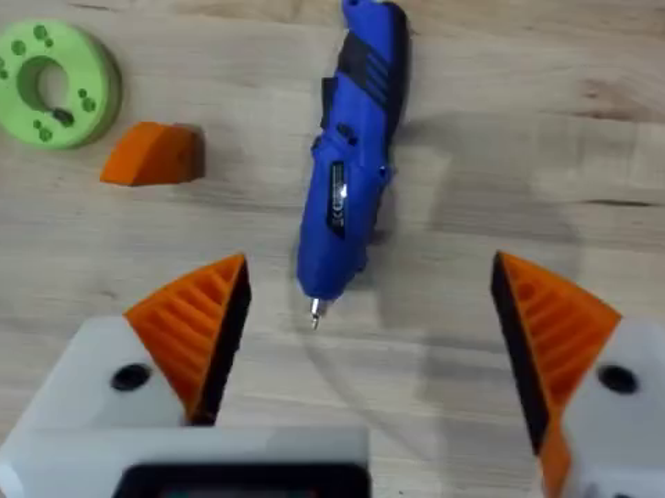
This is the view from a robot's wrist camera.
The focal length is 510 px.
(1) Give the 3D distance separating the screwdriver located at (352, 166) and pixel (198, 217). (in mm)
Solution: approximately 131 millimetres
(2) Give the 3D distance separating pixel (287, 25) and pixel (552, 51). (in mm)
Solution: approximately 187 millimetres
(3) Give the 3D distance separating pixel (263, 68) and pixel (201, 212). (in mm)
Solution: approximately 115 millimetres
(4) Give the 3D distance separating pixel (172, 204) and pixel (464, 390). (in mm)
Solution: approximately 264 millimetres
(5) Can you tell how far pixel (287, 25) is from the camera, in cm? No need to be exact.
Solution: approximately 36 centimetres
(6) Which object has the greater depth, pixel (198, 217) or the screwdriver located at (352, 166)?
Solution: pixel (198, 217)
